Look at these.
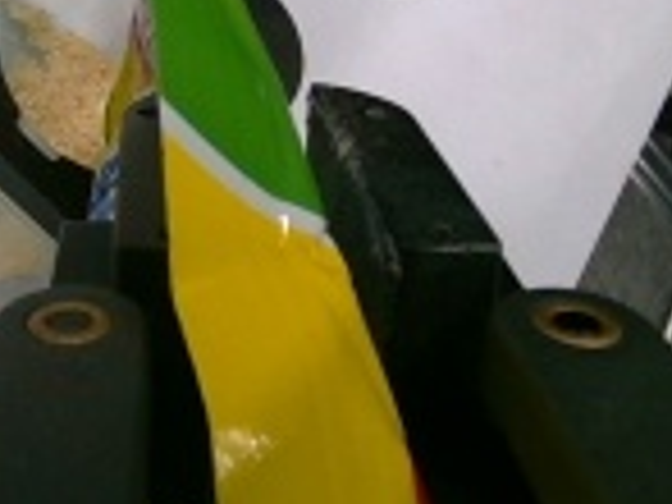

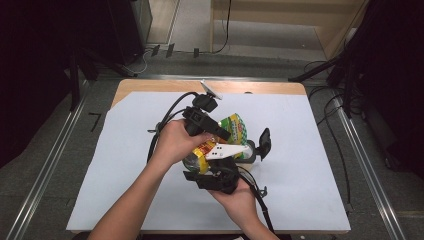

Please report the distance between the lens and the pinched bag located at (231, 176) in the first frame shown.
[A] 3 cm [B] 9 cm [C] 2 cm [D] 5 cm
[B] 9 cm
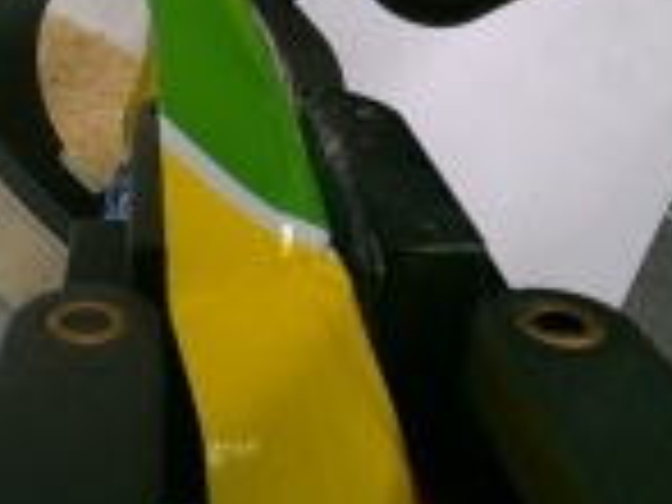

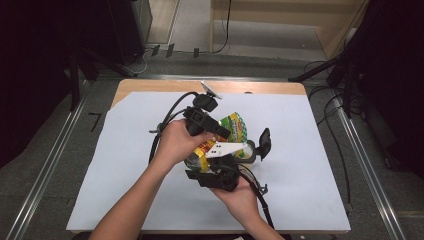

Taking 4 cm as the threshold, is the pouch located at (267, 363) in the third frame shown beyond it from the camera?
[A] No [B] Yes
[B] Yes
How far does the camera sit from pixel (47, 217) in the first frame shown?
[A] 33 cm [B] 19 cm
[B] 19 cm
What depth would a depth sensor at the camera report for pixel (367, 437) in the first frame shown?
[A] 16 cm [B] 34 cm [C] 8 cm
[C] 8 cm
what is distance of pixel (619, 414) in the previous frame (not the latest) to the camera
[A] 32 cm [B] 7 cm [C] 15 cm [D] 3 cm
[B] 7 cm
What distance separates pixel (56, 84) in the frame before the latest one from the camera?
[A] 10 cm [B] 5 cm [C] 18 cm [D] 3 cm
[C] 18 cm
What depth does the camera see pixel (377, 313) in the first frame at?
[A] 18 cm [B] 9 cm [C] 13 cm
[B] 9 cm
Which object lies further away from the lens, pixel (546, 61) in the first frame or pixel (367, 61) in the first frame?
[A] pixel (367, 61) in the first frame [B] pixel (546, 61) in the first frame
[B] pixel (546, 61) in the first frame
